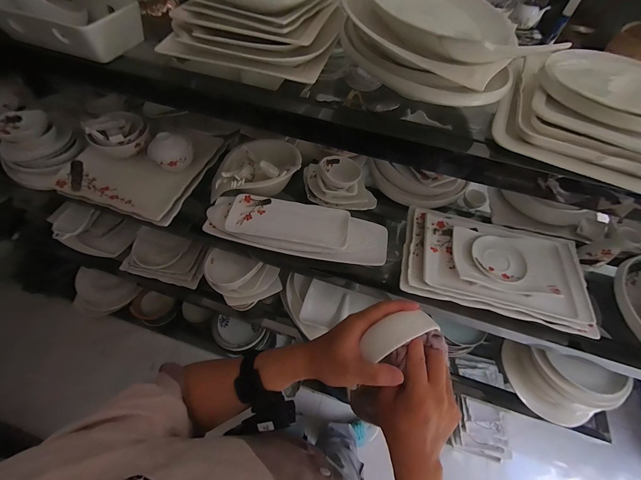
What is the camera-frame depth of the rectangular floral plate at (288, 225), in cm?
69.4
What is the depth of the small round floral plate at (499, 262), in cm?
62.0
